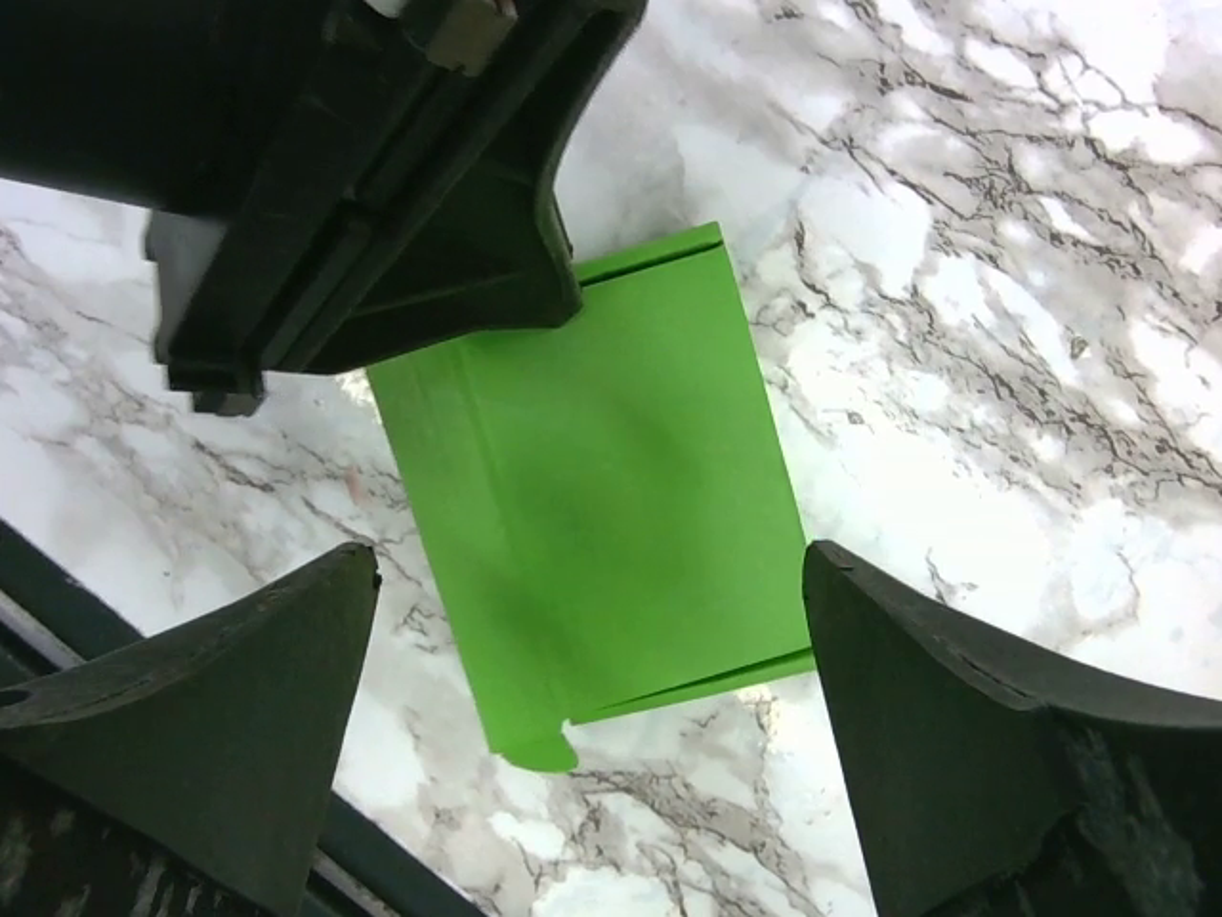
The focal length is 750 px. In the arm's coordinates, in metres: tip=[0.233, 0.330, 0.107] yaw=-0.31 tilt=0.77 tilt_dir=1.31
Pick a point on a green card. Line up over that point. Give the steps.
Green card: at (592, 463)
Spot straight below the gripper: (604, 507)
Error right in the picture: about -0.003 m
Error up in the picture: about 0.013 m
Picture right, in the arm's axes = (cos(yaw), sin(yaw)) = (cos(-0.31), sin(-0.31)) = (0.952, -0.305)
Picture up, in the arm's axes = (-sin(yaw), cos(yaw)) = (0.305, 0.952)
Move = error right * picture right + error up * picture up = -0.003 * (0.952, -0.305) + 0.013 * (0.305, 0.952) = (0.001, 0.013) m
Goal = tip + move = (0.233, 0.330) + (0.001, 0.013) = (0.234, 0.343) m
Distance to move = sqrt(0.001^2 + 0.013^2) = 0.013 m
Lined up already (within 0.02 m)? 0.013 < 0.02, so yes
